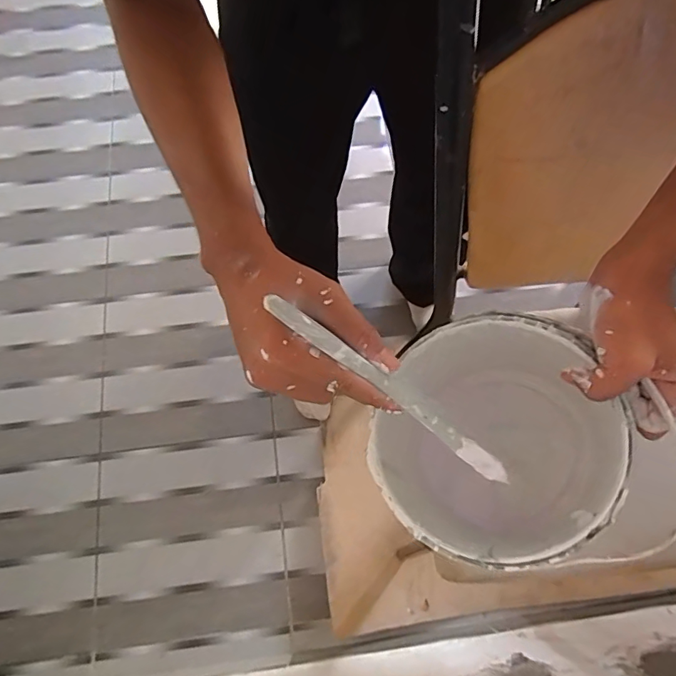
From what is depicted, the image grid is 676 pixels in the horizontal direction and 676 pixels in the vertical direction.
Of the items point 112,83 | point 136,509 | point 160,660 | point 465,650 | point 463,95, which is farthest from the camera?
point 112,83

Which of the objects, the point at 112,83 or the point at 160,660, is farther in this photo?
the point at 112,83

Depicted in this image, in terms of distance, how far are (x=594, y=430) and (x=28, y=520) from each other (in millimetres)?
1195

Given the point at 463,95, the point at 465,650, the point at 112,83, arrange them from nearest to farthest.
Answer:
the point at 463,95 < the point at 465,650 < the point at 112,83

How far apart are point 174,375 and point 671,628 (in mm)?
1201

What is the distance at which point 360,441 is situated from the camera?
1.115 meters

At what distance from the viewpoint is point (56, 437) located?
3.800ft

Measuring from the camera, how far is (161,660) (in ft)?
3.194

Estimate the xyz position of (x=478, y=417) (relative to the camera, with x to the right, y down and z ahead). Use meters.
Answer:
(0.164, 0.094, 0.546)

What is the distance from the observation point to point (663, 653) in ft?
2.353

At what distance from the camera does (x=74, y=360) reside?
4.018 feet

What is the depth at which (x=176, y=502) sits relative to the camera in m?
1.098

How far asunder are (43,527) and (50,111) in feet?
4.226

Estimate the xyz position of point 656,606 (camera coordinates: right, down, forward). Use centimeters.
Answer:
(65.6, 55.4, 95.0)

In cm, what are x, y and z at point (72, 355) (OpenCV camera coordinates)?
(-68.2, 4.7, 122.9)

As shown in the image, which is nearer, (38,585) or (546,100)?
(546,100)

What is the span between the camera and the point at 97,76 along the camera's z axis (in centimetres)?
159.7

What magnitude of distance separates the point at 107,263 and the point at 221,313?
1.203ft

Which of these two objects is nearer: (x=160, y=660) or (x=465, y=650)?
(x=465, y=650)

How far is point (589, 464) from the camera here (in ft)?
1.555

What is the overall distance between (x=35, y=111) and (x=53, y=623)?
1512 millimetres

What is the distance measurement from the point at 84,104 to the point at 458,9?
1.575 meters

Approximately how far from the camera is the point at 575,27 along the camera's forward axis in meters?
0.394
